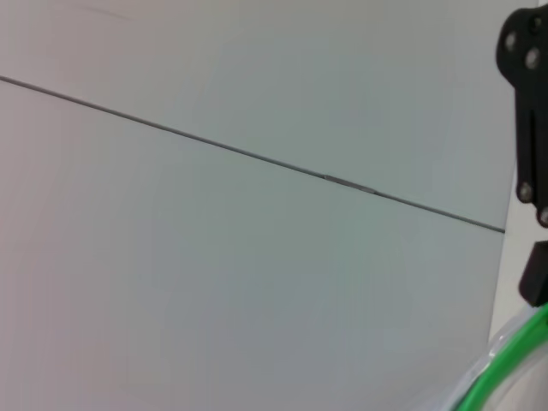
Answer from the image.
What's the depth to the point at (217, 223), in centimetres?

43 centimetres from the camera.

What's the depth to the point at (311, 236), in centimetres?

43 centimetres from the camera.

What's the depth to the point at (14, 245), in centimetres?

42 centimetres from the camera.

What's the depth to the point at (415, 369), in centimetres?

40 centimetres from the camera.

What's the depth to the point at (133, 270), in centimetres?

42 centimetres from the camera.

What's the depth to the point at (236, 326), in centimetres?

41 centimetres from the camera.

